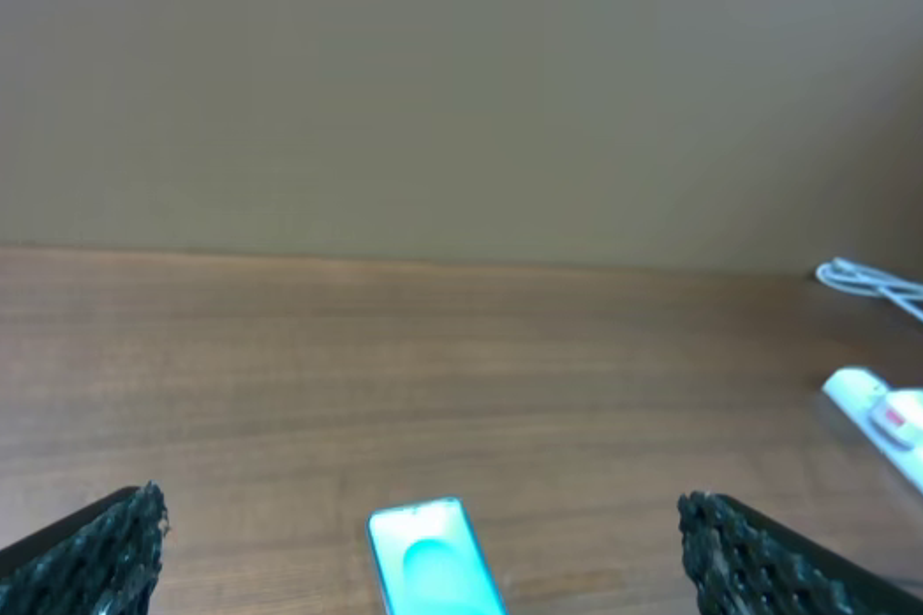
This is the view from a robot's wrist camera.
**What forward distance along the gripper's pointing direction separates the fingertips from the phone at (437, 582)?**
7.0 in

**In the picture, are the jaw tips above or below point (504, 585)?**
above

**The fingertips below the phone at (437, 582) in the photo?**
no

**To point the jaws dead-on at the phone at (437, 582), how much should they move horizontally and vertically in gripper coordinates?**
0.1 in to the right, then 9.3 in down

